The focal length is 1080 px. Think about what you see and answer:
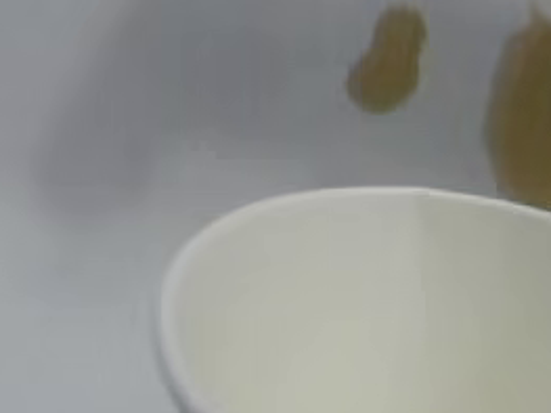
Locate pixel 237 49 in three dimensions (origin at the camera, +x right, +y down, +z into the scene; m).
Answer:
(-0.010, -0.044, 0.310)

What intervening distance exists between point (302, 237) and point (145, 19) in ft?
0.652

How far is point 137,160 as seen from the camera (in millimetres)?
301

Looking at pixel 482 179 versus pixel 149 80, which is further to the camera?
pixel 149 80

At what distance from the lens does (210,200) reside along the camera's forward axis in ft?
0.958

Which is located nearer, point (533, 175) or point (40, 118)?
point (533, 175)

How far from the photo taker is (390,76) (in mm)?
298

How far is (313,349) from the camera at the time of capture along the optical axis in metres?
0.140

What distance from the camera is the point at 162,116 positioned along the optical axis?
30.5cm

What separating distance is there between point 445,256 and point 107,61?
7.67 inches

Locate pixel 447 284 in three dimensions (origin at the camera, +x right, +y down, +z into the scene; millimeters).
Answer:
(22, 10, 140)

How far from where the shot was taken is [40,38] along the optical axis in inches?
12.69

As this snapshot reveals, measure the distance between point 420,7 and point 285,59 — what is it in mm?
40

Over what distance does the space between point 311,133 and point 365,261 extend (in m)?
0.160

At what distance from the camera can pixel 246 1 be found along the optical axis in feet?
1.037

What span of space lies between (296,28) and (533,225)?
184 millimetres

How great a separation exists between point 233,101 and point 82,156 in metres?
0.043

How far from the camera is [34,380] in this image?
0.917 ft

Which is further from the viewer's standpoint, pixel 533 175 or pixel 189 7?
pixel 189 7

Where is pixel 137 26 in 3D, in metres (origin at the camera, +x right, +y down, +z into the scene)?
(-0.038, -0.051, 0.319)

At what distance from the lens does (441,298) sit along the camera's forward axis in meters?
0.141
